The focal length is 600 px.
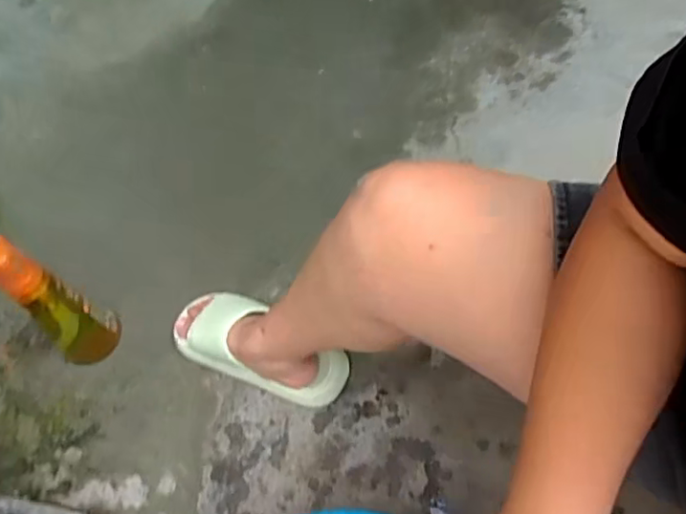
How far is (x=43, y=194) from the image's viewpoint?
110.7cm

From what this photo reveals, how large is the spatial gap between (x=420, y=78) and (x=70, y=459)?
84.7 cm

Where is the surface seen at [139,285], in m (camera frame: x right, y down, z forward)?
(-0.346, 0.048, 1.044)

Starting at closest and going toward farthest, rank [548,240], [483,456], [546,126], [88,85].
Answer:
[548,240]
[483,456]
[546,126]
[88,85]

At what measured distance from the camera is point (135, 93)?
1.257 meters

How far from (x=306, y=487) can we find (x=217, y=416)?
16.7cm

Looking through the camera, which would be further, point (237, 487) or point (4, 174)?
point (4, 174)

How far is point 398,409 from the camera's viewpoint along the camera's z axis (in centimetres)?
79.4

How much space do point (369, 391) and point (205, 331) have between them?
0.243 meters

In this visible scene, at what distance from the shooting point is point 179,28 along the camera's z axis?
1303 millimetres

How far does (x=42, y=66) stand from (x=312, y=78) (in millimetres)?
582

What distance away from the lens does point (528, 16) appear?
113.2cm

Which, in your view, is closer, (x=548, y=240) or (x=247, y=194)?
(x=548, y=240)

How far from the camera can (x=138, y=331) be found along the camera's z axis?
3.345 feet

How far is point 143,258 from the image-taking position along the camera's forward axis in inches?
41.74

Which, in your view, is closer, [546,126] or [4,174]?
[546,126]

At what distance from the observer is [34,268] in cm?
77.4

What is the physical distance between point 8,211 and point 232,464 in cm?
64.2

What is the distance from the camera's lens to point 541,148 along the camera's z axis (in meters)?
0.977

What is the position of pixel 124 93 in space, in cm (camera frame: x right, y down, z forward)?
(-44.6, -33.6, 125.6)

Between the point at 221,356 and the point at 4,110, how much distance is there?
0.746 metres

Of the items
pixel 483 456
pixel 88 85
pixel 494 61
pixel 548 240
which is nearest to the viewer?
pixel 548 240

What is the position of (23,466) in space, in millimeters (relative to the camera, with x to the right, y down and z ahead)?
(-435, 286, 842)
